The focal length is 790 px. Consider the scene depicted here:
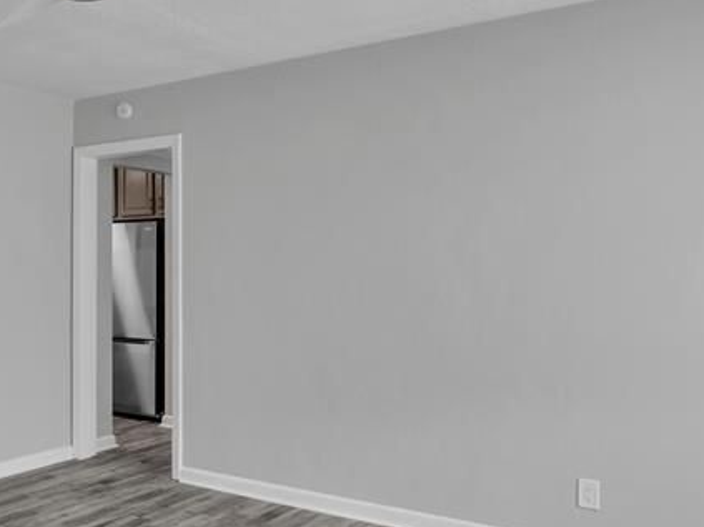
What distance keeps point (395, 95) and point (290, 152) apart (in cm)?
65

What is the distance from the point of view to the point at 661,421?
3582mm

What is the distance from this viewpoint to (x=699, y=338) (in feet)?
11.6

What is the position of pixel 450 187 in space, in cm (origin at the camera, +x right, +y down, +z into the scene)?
(43, -37, 400)

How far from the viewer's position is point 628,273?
3.64 meters

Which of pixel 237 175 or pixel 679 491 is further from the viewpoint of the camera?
pixel 237 175

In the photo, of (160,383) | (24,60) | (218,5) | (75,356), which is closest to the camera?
(218,5)

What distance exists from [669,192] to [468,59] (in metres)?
1.06

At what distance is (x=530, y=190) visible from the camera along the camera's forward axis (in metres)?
3.83

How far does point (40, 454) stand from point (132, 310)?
5.79 ft

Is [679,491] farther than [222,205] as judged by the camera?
No

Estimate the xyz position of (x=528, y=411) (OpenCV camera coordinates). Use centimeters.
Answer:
(75, 67, 381)

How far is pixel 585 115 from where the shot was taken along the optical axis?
3729mm

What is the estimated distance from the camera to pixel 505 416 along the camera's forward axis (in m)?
3.86

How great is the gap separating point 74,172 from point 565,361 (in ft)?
10.6

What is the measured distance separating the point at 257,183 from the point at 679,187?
205 cm

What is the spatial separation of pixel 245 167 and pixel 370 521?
2.03 metres

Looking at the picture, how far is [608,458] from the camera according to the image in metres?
3.66

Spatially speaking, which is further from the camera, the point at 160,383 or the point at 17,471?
the point at 160,383

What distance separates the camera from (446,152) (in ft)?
13.2

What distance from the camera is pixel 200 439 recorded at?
463cm

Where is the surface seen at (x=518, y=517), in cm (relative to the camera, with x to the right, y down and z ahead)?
(71, 116, 382)

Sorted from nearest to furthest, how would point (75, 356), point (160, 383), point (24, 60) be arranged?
point (24, 60) → point (75, 356) → point (160, 383)
